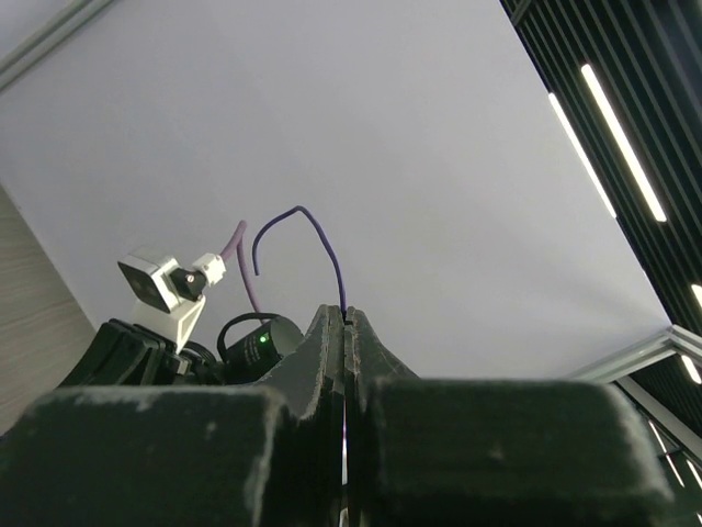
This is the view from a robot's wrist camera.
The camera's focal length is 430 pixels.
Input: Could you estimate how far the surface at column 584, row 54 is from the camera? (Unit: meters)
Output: The surface at column 584, row 54 has a depth from the camera of 2.357 meters.
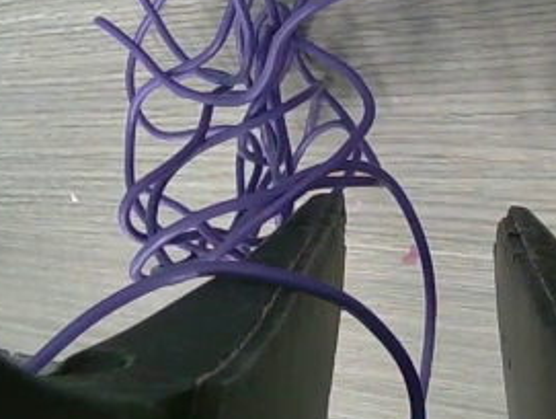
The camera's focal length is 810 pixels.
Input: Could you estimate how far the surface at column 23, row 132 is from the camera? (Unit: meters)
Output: The surface at column 23, row 132 has a depth from the camera of 0.268 meters.
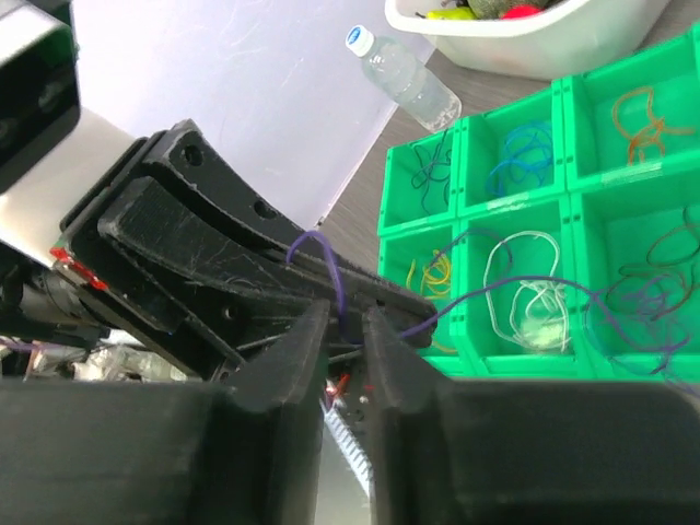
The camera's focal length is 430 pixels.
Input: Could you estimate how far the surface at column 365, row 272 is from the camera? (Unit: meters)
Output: The surface at column 365, row 272 has a depth from the camera of 0.172 meters.
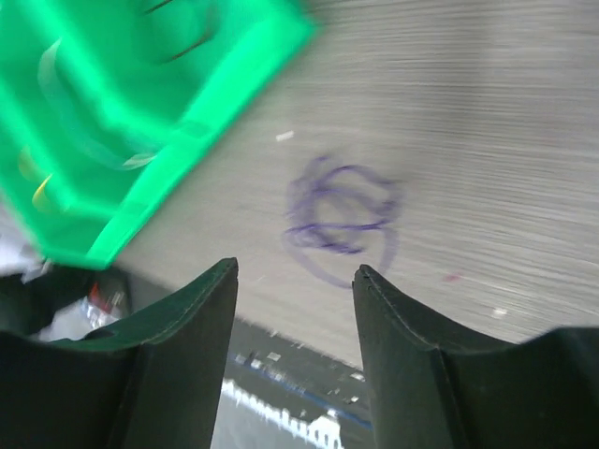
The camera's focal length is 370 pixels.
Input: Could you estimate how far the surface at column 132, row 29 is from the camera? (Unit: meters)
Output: The surface at column 132, row 29 has a depth from the camera of 0.265 meters.
